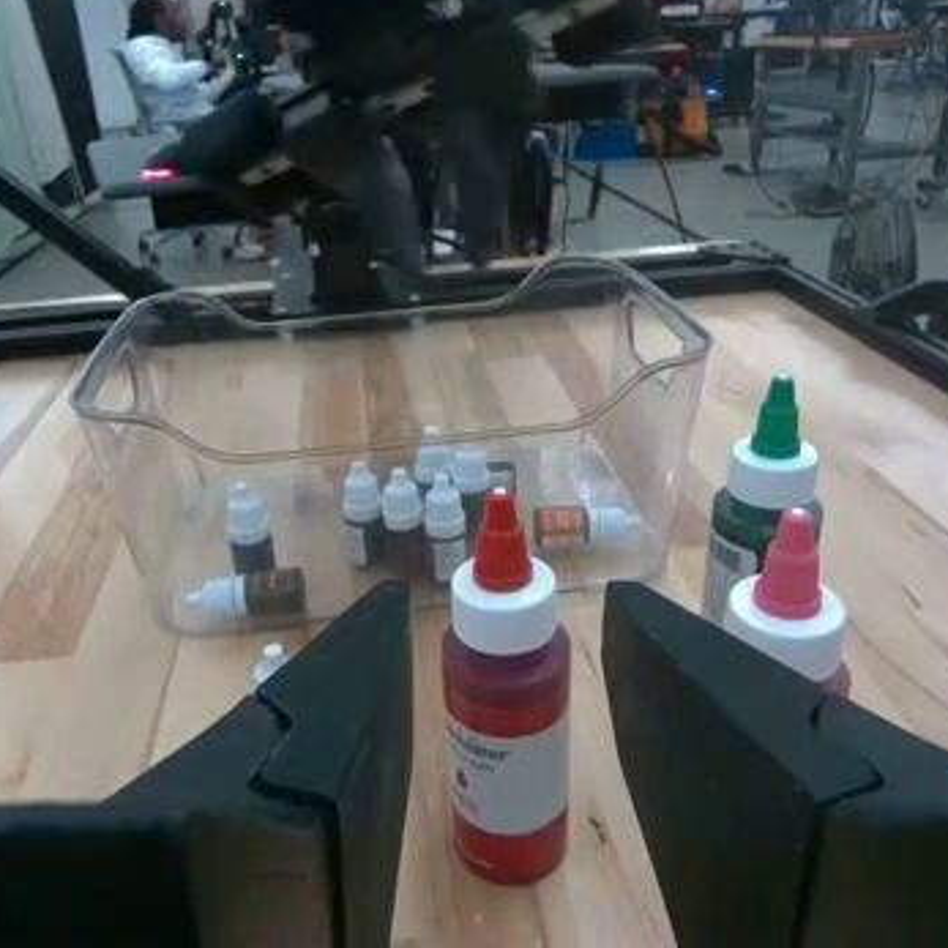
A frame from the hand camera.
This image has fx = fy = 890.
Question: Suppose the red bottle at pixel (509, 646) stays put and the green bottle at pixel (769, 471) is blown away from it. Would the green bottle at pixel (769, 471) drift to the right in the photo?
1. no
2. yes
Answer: 2. yes

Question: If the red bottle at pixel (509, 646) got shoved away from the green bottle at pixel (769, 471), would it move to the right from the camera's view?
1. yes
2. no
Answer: 2. no

